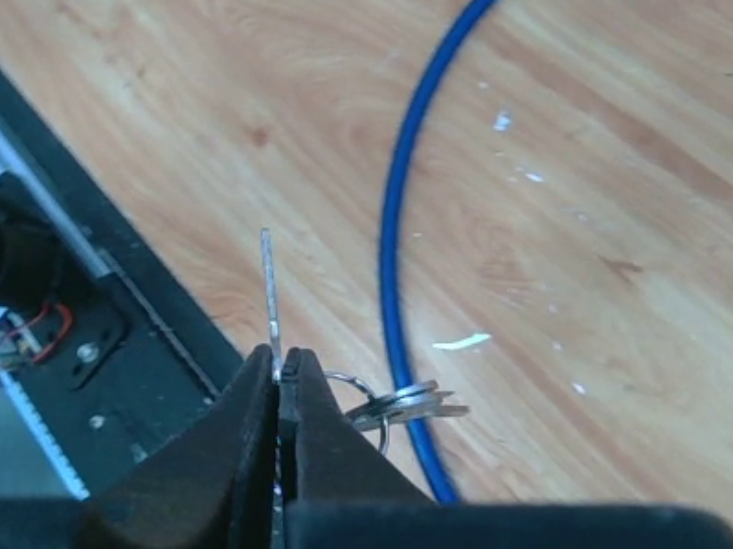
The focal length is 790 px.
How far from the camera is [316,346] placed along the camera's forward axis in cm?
51.2

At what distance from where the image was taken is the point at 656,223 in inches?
17.50

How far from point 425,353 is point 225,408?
1.245ft

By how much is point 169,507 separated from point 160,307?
516 mm

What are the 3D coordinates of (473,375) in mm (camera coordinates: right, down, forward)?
(62, 59, 469)

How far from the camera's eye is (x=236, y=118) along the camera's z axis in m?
0.569

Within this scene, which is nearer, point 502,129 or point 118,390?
point 502,129

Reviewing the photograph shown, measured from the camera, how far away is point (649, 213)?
447 mm

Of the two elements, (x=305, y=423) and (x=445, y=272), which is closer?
(x=305, y=423)

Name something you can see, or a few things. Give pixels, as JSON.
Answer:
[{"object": "silver key", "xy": [269, 285]}]

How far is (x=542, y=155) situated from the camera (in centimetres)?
47.6

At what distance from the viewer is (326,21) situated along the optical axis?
554 millimetres

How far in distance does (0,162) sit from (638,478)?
1.818 feet

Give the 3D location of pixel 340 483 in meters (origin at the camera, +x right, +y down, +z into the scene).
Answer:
(-0.003, 0.022, 0.084)

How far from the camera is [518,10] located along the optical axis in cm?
49.8

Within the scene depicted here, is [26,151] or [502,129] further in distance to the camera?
[26,151]

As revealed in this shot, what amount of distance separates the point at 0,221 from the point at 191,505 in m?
0.545

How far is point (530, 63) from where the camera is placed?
489 millimetres
